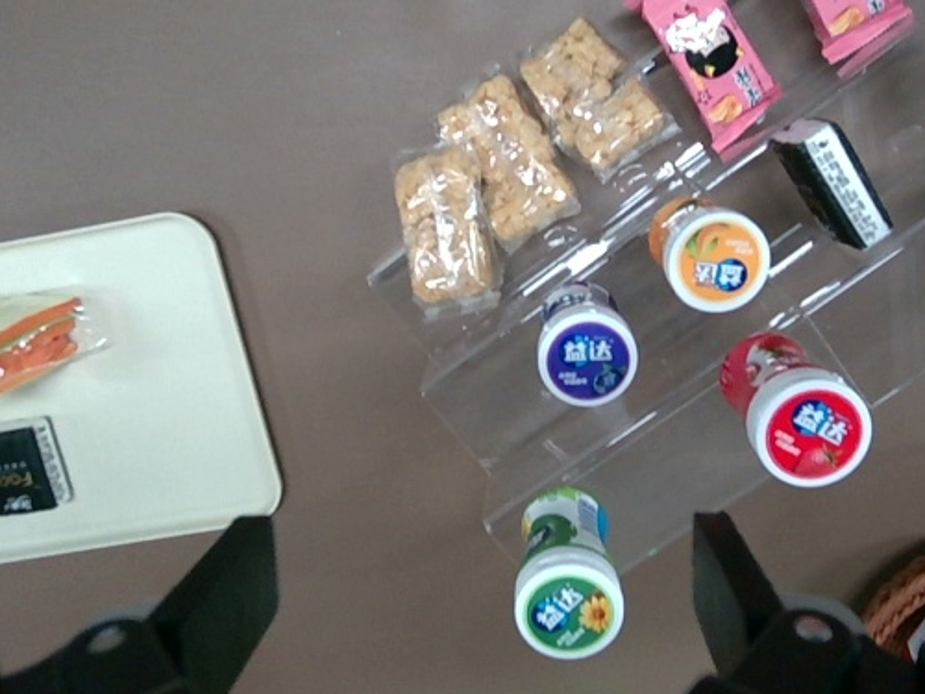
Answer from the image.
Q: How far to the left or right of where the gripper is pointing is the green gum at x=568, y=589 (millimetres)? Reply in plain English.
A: With respect to the gripper tips, the lateral displacement of the green gum at x=568, y=589 is 25 millimetres to the right.
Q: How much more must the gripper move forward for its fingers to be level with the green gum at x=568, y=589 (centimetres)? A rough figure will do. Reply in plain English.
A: Measured along the approach axis, the fingertips are short of the green gum at x=568, y=589 by 18 centimetres.
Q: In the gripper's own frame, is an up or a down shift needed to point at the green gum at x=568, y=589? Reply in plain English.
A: In the gripper's own frame, pointing straight at the green gum at x=568, y=589 requires the gripper to move down.
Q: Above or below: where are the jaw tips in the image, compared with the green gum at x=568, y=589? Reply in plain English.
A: In the image, the jaw tips are above the green gum at x=568, y=589.
